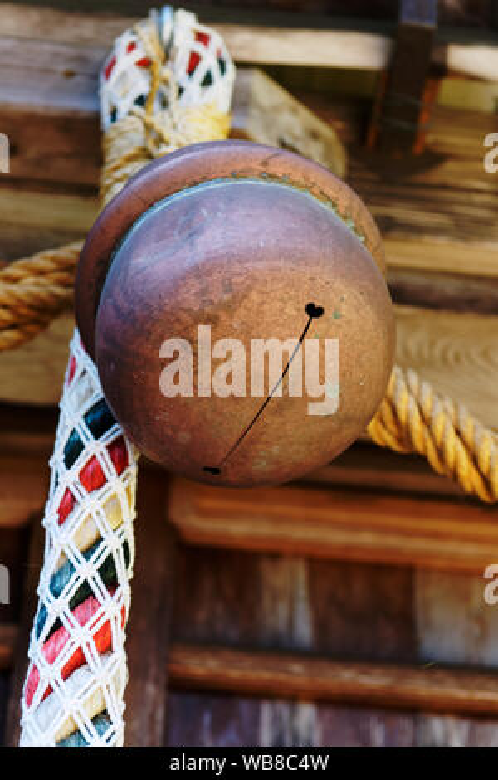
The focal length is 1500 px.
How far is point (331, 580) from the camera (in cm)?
182.6
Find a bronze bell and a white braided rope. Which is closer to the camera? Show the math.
Bronze bell: pixel (236, 314), depth ≈ 118.7 cm
White braided rope: pixel (100, 455), depth ≈ 134.4 cm
Comparison: 118.7 < 134.4
Closer to the camera: bronze bell
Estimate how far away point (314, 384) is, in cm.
120.4
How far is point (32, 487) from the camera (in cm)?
181.0
